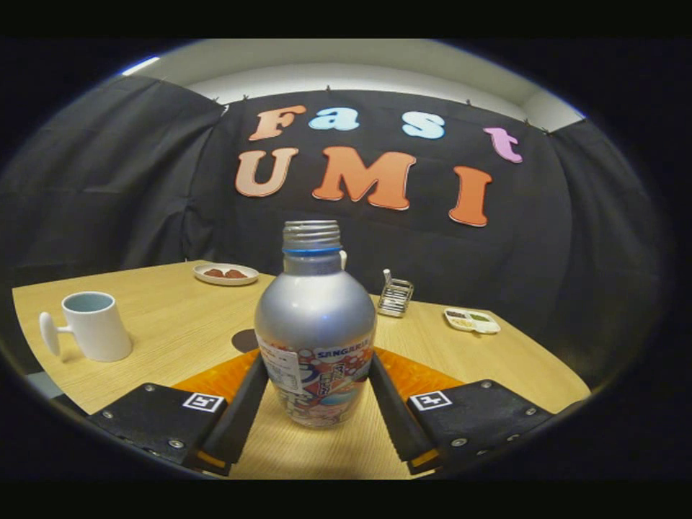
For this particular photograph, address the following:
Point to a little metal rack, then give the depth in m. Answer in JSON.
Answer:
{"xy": [395, 297], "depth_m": 0.624}

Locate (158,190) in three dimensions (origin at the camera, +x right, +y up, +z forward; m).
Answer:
(-0.781, 0.356, 0.730)

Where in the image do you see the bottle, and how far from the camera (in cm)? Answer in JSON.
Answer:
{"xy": [316, 324], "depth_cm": 9.7}

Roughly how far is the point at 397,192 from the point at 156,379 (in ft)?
2.966

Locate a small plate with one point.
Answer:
(226, 273)

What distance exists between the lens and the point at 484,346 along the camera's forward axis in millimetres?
448

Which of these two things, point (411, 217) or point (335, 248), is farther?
point (411, 217)

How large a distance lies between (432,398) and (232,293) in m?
0.564

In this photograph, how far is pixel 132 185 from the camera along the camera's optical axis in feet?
1.951

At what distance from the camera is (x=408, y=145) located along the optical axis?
0.798 meters

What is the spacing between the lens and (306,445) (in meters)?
0.152

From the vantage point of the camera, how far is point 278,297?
0.104 metres

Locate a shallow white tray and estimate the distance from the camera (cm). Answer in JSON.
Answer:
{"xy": [472, 321], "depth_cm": 58.7}

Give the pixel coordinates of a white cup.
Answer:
(96,326)

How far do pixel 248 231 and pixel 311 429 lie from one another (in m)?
0.947

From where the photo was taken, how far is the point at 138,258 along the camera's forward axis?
27.41 inches

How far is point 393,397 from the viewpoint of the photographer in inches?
3.41

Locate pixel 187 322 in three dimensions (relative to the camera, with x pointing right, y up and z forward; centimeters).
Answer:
(-28.2, -13.0, 34.1)

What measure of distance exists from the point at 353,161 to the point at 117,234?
0.989 metres

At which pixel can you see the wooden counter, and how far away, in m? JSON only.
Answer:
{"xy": [175, 324], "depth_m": 0.321}

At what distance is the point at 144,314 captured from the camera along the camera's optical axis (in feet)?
1.045

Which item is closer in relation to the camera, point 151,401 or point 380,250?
point 151,401

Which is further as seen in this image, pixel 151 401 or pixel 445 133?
pixel 445 133
